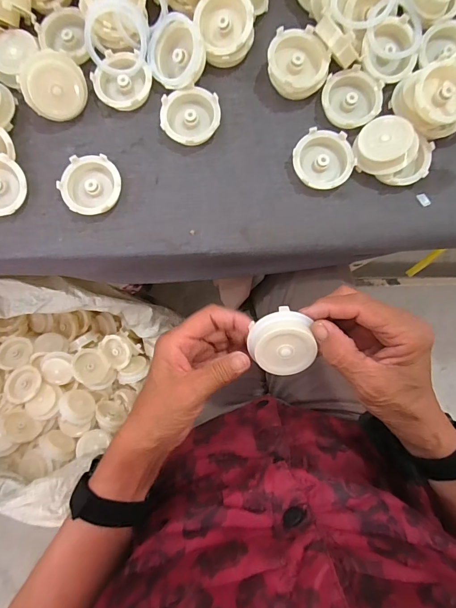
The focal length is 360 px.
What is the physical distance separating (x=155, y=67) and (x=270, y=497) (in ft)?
1.336

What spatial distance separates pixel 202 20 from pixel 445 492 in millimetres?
484

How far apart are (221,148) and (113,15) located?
0.158 metres

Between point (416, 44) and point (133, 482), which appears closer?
point (133, 482)

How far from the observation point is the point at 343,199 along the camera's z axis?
36.1 cm

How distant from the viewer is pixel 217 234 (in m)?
0.357

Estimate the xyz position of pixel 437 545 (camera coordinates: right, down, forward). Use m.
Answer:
(0.149, 0.172, 0.255)

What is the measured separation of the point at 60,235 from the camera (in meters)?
0.363

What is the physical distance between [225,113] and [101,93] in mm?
128

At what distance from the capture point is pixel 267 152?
14.37 inches

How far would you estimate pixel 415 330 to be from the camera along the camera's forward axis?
0.255m

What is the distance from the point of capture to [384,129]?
33.5cm

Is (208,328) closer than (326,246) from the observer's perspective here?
Yes

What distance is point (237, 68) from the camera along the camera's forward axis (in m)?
0.374

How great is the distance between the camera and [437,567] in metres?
0.224

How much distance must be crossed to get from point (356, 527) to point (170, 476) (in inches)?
7.21

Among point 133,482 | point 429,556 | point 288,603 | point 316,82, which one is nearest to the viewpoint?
point 288,603

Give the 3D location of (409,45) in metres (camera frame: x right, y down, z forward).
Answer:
(0.181, -0.257, 0.357)

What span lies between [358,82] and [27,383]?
61.4cm

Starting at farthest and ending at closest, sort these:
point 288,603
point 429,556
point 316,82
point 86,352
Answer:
point 86,352 → point 316,82 → point 429,556 → point 288,603

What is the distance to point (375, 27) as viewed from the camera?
347 millimetres

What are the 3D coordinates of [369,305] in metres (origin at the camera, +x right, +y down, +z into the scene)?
(0.104, 0.001, 0.263)
